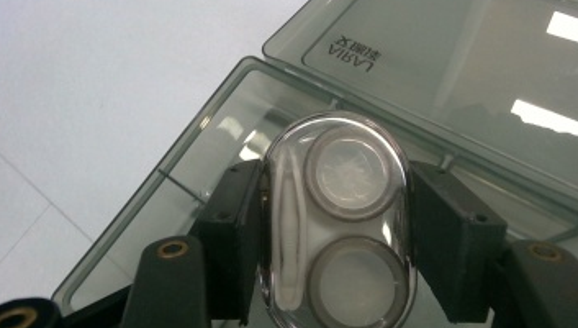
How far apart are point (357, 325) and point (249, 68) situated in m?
0.120

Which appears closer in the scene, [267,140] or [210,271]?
[210,271]

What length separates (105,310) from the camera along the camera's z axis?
0.211 feet

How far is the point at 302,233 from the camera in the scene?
0.089 metres

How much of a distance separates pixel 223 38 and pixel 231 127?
6.7 cm

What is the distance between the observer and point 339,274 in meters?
0.087

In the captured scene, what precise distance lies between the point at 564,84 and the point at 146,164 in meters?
0.221

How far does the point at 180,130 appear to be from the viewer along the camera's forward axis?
20.6 centimetres

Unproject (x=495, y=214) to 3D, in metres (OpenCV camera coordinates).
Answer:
(0.042, 0.010, 0.070)

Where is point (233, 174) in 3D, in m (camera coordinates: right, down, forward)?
(-0.014, 0.003, 0.093)

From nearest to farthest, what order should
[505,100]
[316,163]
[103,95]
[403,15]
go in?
1. [316,163]
2. [505,100]
3. [403,15]
4. [103,95]

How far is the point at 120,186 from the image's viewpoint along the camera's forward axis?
0.200 m

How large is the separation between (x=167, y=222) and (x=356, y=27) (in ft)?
0.473

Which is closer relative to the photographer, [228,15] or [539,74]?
[539,74]

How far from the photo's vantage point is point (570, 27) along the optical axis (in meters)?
0.181

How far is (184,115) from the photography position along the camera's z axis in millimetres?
210

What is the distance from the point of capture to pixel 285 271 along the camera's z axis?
0.088m
